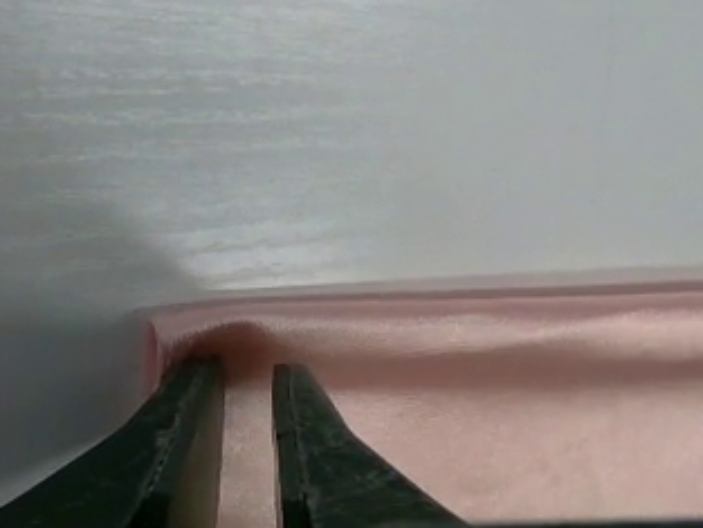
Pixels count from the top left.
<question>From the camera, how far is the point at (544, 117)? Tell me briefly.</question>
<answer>Depth: 0.173 metres.</answer>
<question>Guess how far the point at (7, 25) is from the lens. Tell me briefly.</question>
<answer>Roughly 0.111 metres.</answer>
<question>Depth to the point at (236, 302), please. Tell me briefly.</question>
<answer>Roughly 0.147 metres from the viewpoint.</answer>
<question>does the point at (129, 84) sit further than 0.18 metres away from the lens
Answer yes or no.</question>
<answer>no</answer>
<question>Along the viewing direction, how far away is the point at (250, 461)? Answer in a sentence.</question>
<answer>I'd estimate 0.161 metres.</answer>
